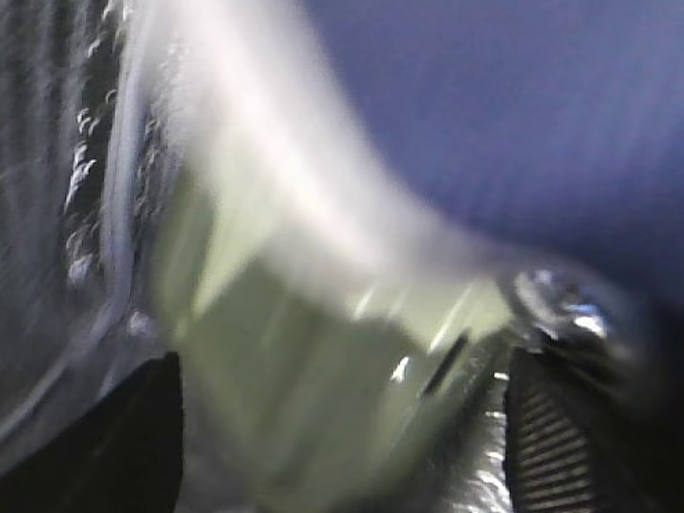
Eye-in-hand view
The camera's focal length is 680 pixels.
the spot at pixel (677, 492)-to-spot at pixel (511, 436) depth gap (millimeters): 38
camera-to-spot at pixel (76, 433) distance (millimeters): 91
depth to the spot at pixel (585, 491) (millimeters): 86
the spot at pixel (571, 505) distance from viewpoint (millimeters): 91
